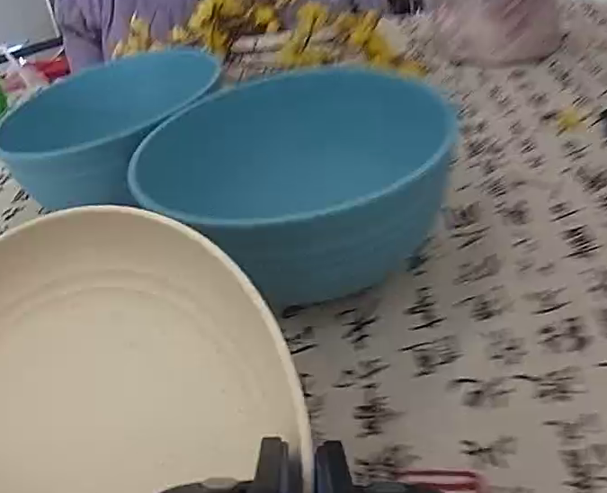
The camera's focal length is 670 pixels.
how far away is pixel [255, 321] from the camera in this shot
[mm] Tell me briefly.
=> In camera coordinates, pixel [255, 321] has a depth of 173 millimeters.
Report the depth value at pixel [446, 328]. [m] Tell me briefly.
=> In this image, the depth of pixel [446, 328] is roughly 0.289 meters.
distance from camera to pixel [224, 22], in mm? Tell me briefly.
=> In camera coordinates, pixel [224, 22] has a depth of 521 millimeters.
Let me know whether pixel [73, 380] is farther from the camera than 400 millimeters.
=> No
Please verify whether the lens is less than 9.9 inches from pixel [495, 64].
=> No
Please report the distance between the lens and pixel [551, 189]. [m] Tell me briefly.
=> Pixel [551, 189] sits 0.364 meters from the camera.
